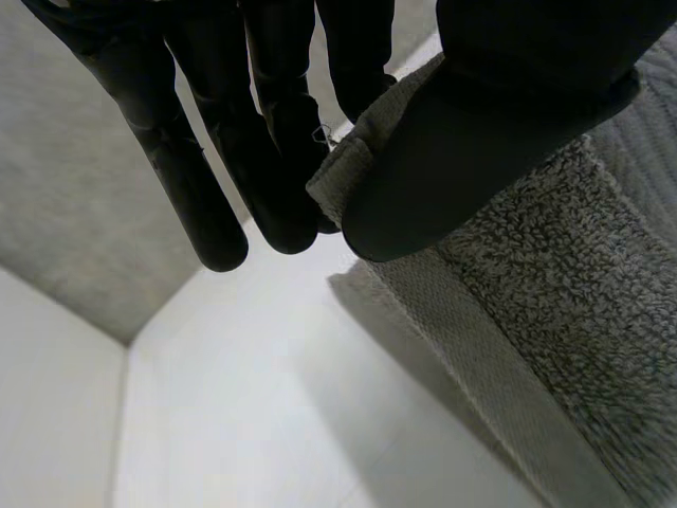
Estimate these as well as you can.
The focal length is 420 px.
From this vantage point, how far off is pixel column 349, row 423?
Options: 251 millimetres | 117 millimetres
251 millimetres
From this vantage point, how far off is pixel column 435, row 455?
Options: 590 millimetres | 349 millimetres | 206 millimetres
206 millimetres
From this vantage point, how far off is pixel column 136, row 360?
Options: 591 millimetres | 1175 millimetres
591 millimetres
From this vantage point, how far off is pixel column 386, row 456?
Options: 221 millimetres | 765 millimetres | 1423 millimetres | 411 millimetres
221 millimetres
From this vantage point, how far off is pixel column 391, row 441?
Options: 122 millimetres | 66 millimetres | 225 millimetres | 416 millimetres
225 millimetres
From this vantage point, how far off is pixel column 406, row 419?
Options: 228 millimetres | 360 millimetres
228 millimetres
